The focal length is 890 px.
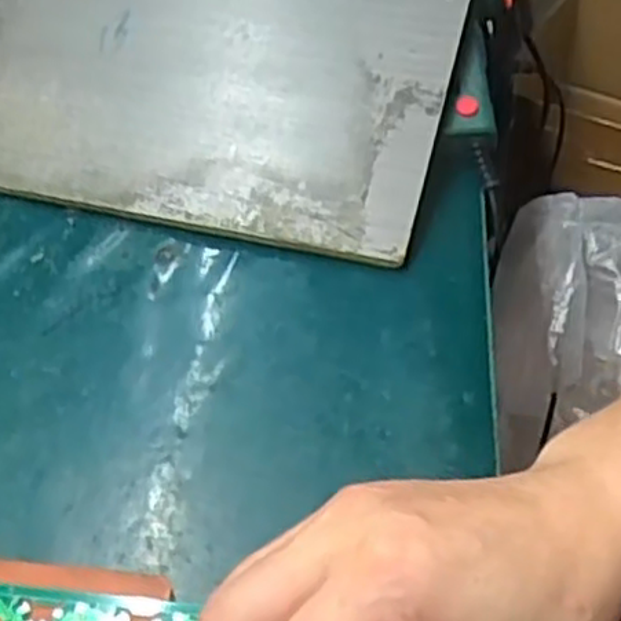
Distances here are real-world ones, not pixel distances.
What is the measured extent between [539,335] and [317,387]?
0.395m

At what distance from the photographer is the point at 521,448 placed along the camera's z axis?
0.774m

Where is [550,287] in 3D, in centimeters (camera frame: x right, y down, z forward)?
(19.5, -1.9, 72.4)

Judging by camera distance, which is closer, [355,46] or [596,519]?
[596,519]

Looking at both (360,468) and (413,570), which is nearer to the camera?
(413,570)

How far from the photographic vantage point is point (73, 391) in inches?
15.08

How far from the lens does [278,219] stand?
44.9 cm

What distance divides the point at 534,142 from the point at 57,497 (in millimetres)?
947

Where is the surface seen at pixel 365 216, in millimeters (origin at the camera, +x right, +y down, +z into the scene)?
(27, -47, 443)

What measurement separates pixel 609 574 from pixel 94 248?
0.301m

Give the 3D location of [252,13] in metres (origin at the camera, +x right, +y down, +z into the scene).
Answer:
(-0.033, -0.168, 0.501)

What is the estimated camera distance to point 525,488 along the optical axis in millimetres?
264

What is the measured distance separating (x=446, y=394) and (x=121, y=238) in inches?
7.42

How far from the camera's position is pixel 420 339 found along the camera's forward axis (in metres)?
0.404

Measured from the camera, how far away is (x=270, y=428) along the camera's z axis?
37.6 cm

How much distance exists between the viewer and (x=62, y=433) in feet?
1.213

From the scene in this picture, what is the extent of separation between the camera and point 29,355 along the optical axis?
403 mm

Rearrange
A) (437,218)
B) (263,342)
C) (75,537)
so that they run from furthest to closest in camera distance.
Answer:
(437,218), (263,342), (75,537)

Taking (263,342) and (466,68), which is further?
(466,68)

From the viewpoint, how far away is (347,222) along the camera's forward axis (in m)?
0.443

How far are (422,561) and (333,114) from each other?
0.960 ft

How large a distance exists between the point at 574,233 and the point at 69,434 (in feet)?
1.636

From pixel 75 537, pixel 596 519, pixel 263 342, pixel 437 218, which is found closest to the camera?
pixel 596 519
